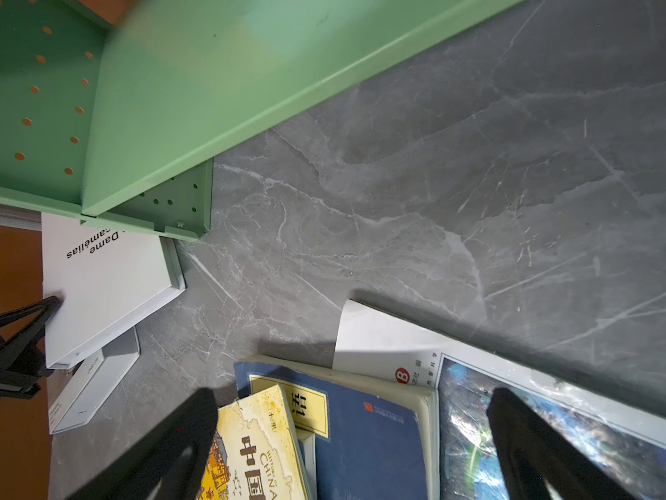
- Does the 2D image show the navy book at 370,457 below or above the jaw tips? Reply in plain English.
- In the 2D image, the navy book at 370,457 is below the jaw tips.
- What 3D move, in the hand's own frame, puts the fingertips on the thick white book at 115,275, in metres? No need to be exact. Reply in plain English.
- Shift 0.29 meters to the left, 0.11 meters down and 0.24 meters forward.
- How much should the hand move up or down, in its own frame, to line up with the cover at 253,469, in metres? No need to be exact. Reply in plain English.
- The up/down move of the end effector in its own frame that lines it up with the cover at 253,469 is 0.17 meters down.
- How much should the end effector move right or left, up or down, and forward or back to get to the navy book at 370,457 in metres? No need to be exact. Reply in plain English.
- 0.01 meters to the right, 0.11 meters down and 0.04 meters forward.
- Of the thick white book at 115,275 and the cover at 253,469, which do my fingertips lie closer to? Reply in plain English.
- Pretty sure it's the cover.
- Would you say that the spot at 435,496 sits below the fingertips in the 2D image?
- Yes.
